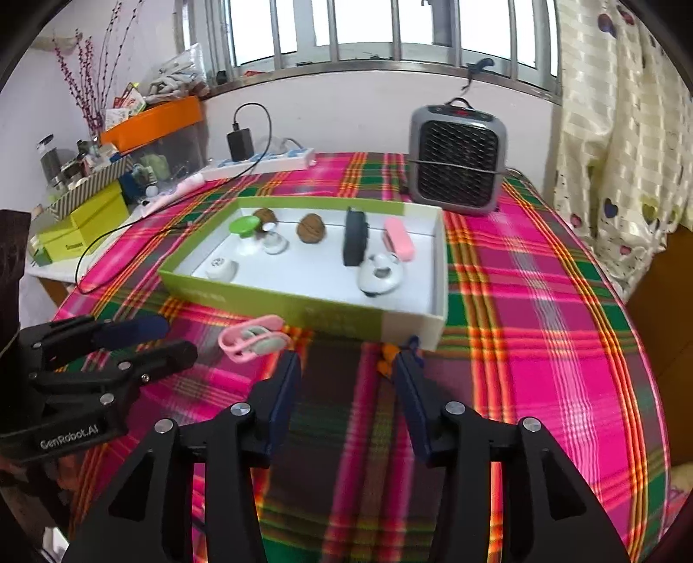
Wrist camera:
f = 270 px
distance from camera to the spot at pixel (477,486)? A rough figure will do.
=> 45 mm
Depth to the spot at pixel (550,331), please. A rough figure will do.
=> 168 mm
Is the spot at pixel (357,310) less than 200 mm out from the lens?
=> yes
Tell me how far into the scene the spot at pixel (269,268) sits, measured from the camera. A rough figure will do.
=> 245 mm
